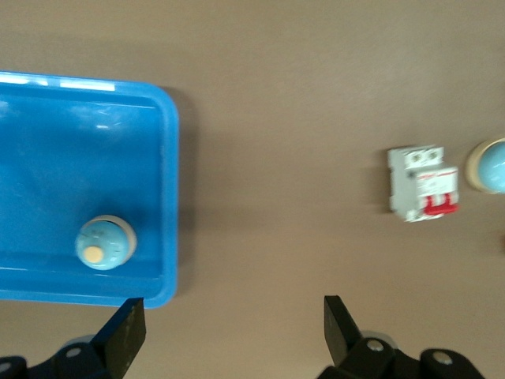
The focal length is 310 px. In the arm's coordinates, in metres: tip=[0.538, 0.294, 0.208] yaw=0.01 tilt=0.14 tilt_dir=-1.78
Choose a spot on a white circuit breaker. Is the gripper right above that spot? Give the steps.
White circuit breaker: pixel (423, 181)
Spot straight below the gripper: (248, 196)
Gap right in the picture ~ 0.172 m
Gap up in the picture ~ 0.031 m
Picture right, in the arm's axes = (cos(yaw), sin(yaw)) = (cos(0.01), sin(0.01)) = (1.000, 0.010)
Picture up, in the arm's axes = (-sin(yaw), cos(yaw)) = (-0.010, 1.000)
Move = gap right * picture right + gap up * picture up = 0.172 * (1.000, 0.010) + 0.031 * (-0.010, 1.000) = (0.172, 0.033) m
New position = tip + move = (0.538, 0.294) + (0.172, 0.033) = (0.710, 0.327) m
Distance to move = sqrt(0.172**2 + 0.033**2) = 0.175 m
Lined up (within 0.02 m)? 0.175 >= 0.02, so no
